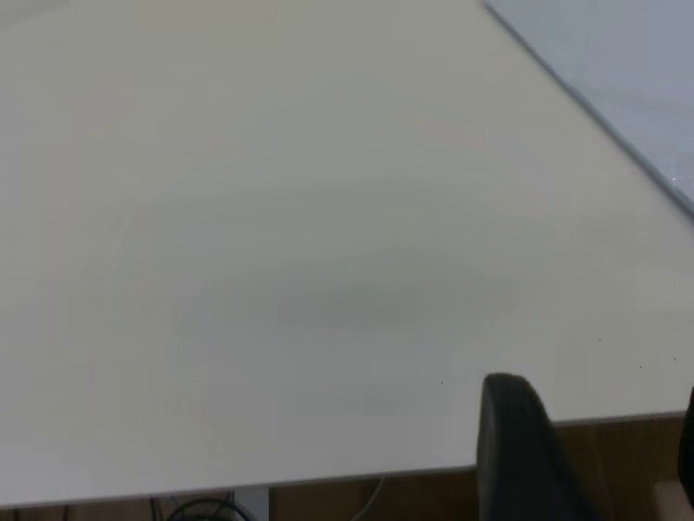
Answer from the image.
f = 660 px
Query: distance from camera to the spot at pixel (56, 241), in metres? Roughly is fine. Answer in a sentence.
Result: Measured from the camera, the spot at pixel (56, 241) is 0.54 metres away.
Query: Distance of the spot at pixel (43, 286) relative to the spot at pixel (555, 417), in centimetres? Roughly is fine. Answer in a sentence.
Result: The segment joining the spot at pixel (555, 417) and the spot at pixel (43, 286) has a length of 39 centimetres.
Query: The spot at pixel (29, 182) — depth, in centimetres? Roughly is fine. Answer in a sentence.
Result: In this image, the depth of the spot at pixel (29, 182) is roughly 56 centimetres.
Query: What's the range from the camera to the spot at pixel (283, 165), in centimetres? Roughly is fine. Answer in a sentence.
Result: The estimated depth of the spot at pixel (283, 165) from the camera is 56 centimetres.
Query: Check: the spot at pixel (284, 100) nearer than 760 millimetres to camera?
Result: yep
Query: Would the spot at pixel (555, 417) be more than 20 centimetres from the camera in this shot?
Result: yep
